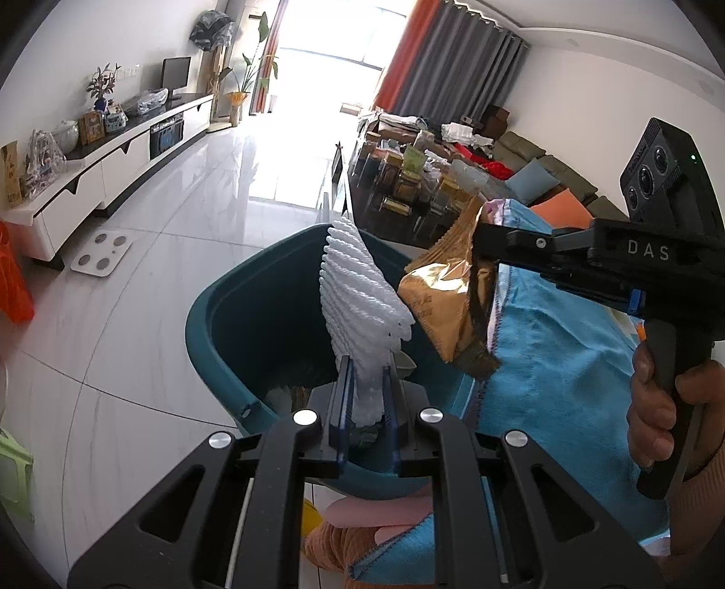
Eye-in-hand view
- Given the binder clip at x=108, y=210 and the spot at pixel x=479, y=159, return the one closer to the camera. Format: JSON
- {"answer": null}
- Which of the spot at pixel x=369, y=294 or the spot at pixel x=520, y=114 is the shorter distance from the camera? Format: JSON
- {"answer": "spot at pixel x=369, y=294"}
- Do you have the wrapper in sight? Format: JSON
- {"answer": true}
